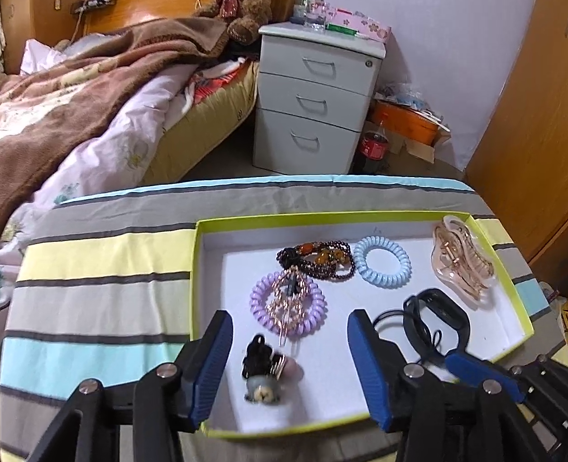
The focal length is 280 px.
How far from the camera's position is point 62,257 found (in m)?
0.199

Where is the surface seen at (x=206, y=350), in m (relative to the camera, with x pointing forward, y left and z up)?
(0.088, 0.027, -0.042)

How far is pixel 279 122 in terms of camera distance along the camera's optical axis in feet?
3.148

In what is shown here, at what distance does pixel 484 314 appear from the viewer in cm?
20.9

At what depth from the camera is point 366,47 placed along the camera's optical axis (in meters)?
0.694

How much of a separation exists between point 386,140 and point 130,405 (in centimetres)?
112.8

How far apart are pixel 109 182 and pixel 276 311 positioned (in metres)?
0.388

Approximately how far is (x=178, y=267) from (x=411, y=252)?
21.3 cm

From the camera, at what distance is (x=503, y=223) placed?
776mm

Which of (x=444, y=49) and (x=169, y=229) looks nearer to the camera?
(x=169, y=229)

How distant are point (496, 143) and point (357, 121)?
2.268ft

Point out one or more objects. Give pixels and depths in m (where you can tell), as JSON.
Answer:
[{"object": "lime-rimmed tray", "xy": [511, 293], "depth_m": 0.197}, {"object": "blue coil tie", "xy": [382, 262]}, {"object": "rose-gold hairpin", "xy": [288, 309], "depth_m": 0.188}, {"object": "dark beaded bracelet", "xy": [316, 257]}, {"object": "bear charm", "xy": [264, 370], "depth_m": 0.150}]

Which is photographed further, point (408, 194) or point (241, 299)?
point (408, 194)

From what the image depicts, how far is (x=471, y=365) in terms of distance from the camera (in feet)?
0.389

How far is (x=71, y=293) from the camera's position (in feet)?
0.585

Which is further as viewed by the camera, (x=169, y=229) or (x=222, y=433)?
(x=169, y=229)

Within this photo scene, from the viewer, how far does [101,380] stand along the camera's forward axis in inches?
5.52

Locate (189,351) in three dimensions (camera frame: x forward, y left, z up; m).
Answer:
(0.087, 0.033, -0.042)
